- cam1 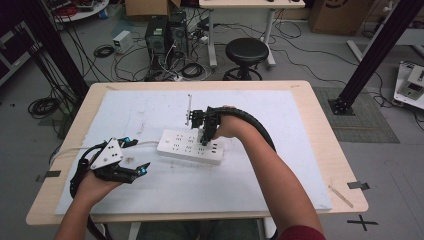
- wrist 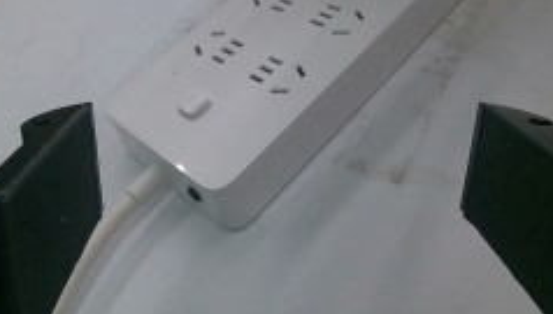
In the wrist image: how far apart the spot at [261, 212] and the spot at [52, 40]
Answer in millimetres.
approx. 215 millimetres
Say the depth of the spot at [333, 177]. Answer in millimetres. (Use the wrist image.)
approx. 216 millimetres
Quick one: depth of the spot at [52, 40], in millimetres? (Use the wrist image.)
approx. 331 millimetres
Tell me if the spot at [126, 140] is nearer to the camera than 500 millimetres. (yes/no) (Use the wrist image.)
yes
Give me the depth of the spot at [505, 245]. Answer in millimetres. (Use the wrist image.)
approx. 101 millimetres
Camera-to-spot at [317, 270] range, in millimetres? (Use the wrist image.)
approx. 193 millimetres
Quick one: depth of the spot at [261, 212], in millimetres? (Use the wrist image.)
approx. 212 millimetres
